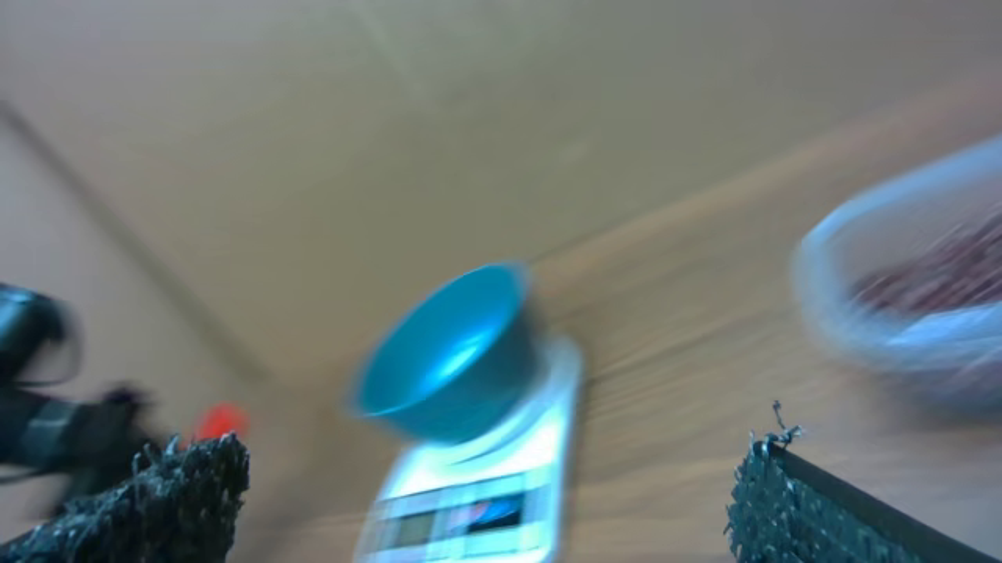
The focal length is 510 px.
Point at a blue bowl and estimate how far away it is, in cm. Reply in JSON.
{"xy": [457, 385], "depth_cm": 33.4}
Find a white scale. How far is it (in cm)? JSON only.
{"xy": [467, 507], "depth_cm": 35.2}
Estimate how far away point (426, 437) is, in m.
0.365
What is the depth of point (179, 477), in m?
0.075
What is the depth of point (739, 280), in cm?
40.4
